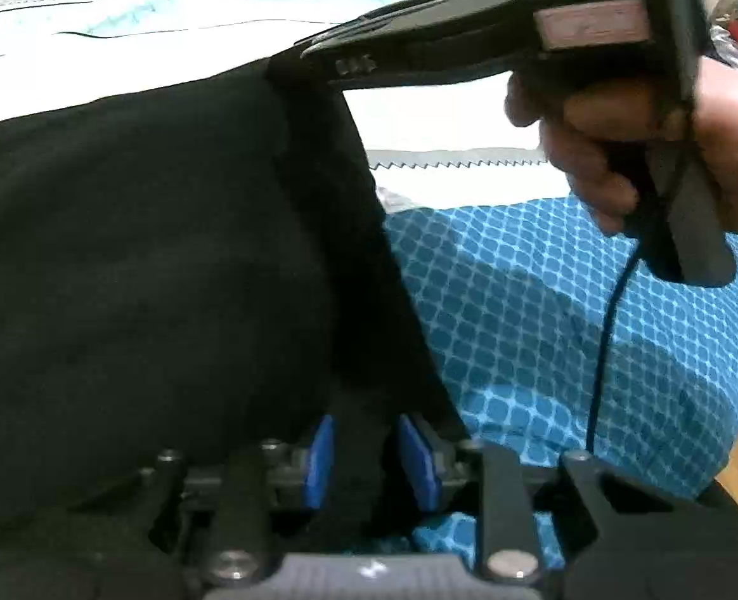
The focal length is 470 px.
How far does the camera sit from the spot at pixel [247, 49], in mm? Maybe 394mm.
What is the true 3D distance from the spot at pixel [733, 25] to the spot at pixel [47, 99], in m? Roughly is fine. approx 0.96m
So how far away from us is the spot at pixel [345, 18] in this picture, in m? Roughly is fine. About 0.50m.
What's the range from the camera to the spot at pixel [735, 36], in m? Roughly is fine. I'd estimate 0.54m.
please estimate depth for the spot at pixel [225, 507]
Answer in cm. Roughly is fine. I'd say 7cm.
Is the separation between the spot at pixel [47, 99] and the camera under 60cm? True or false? True
